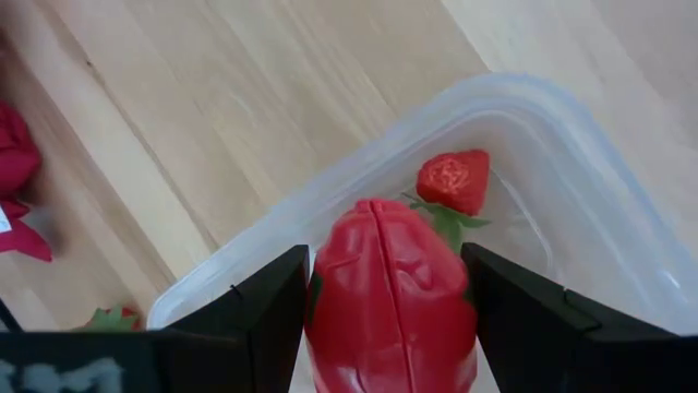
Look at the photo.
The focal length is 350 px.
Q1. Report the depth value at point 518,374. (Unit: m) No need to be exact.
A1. Roughly 0.07 meters.

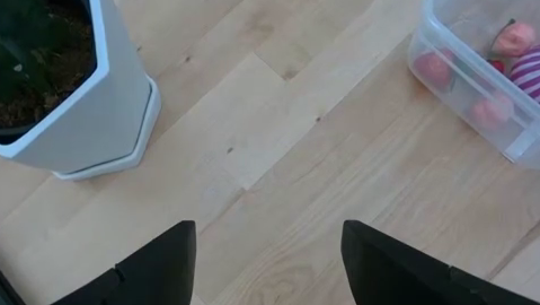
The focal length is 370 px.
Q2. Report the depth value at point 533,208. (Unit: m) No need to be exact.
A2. Roughly 0.32 meters.

